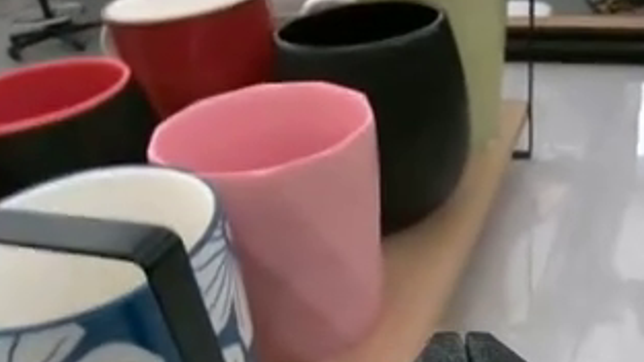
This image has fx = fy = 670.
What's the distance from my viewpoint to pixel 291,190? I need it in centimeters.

About 24 centimeters.

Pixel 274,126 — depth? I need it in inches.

About 12 inches.

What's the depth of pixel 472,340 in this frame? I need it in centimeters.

About 10 centimeters.

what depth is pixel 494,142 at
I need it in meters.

About 0.45 meters.

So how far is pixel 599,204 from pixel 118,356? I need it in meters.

About 0.37 meters.

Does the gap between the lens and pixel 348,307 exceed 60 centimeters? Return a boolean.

False

